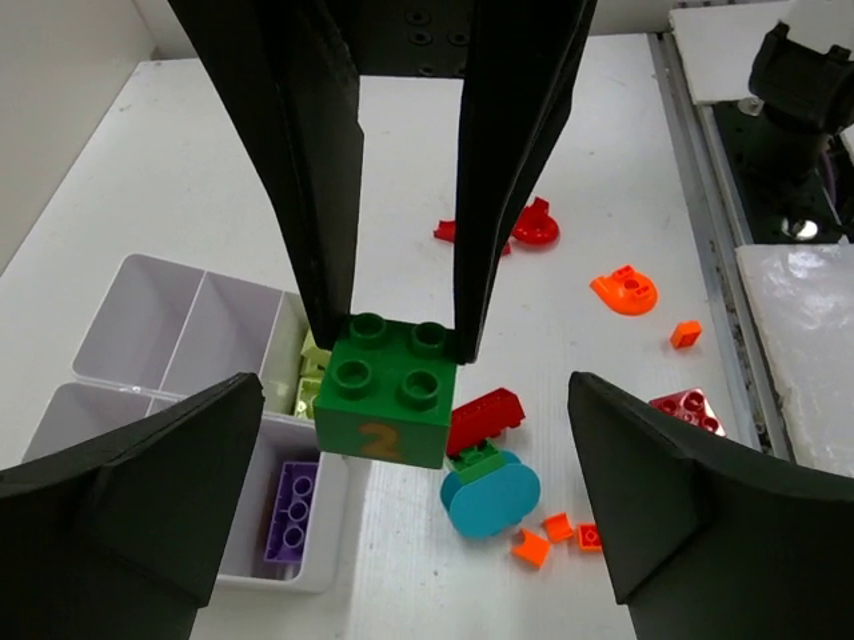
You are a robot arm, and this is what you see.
In a camera frame with z pointing forward, is the z-offset from the dark green brick at (x=383, y=403) to the purple lego at (x=286, y=539) positive or negative?
Answer:
positive
If the camera faces along -z, as in OpenGL, which would have the smaller z coordinate, the dark green brick at (x=383, y=403) or the purple lego at (x=286, y=539)?
Answer:
the purple lego
